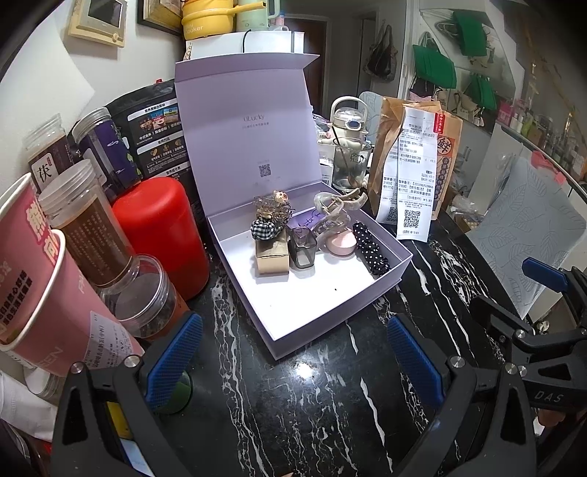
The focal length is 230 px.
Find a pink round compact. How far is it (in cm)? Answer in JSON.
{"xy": [343, 243], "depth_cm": 33.9}
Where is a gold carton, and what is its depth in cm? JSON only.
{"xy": [271, 257], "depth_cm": 29.8}
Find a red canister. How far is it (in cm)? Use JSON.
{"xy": [161, 239], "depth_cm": 20.8}
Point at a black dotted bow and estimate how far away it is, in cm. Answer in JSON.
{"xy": [371, 250], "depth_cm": 32.6}
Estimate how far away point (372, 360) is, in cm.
23.7
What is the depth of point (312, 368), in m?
0.233
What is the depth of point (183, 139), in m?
0.272
